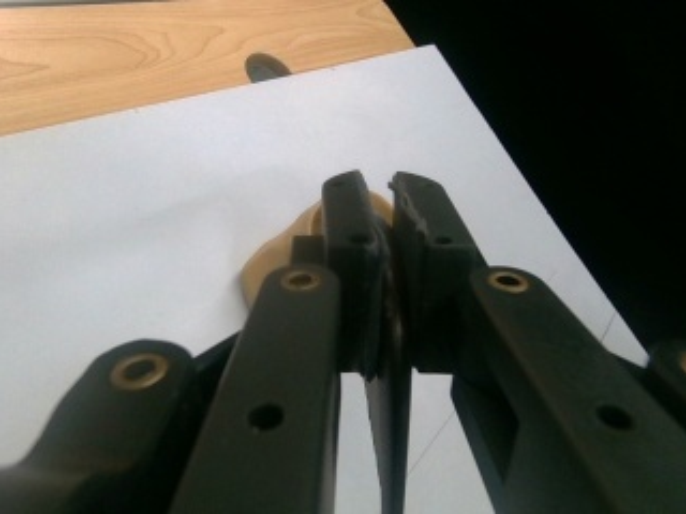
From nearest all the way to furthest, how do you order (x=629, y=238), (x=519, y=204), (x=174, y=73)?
(x=174, y=73) → (x=519, y=204) → (x=629, y=238)

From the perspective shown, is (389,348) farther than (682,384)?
Yes

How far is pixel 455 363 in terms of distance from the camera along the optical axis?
90mm

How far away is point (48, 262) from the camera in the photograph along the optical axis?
0.238 meters

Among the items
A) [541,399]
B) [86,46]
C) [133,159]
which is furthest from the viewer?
[86,46]

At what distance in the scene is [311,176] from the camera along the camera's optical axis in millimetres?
366

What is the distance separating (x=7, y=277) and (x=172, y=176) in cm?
10.9

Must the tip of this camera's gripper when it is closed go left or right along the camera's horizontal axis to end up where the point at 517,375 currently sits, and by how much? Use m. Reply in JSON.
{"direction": "right", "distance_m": 0.018}

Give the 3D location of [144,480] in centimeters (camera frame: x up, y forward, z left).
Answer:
(-2.5, 5.1, 2.2)

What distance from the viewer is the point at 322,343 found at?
6.7 centimetres

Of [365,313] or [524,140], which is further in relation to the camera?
[524,140]

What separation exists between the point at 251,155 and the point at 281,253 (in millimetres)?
115

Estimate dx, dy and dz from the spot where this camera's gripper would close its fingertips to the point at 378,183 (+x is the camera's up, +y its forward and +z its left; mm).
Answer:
(60, 299, -25)

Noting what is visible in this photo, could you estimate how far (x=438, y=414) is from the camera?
34.3 centimetres

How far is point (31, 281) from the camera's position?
0.756 ft

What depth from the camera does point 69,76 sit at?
306 millimetres

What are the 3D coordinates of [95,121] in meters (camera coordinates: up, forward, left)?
(0.083, 0.283, 0.150)

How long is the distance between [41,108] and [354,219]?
0.280 m

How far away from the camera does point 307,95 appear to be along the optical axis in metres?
0.400

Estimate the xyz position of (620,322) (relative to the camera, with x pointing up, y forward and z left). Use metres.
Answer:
(-0.079, 0.556, -0.336)

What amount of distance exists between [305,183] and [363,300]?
0.915ft

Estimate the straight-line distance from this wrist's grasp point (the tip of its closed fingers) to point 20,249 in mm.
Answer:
209

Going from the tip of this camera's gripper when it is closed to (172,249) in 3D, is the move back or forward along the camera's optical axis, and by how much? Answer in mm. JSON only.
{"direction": "forward", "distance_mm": 170}

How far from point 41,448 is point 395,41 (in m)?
0.588

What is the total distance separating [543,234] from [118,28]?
464mm

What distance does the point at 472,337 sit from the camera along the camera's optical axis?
80 mm

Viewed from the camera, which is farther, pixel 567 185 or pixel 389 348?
pixel 567 185
